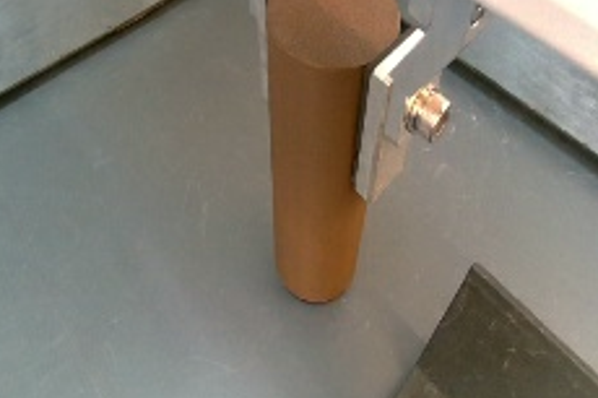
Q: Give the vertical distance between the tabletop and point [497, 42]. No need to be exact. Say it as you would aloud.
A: Two centimetres
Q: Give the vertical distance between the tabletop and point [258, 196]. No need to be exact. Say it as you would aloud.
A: Zero centimetres
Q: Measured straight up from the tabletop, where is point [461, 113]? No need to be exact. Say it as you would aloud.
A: Zero centimetres
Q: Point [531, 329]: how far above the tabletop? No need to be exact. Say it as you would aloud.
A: Four centimetres
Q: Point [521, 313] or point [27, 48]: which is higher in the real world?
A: Point [521, 313]
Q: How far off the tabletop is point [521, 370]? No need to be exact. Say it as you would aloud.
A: Three centimetres
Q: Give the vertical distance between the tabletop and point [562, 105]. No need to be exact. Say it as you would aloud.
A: Two centimetres
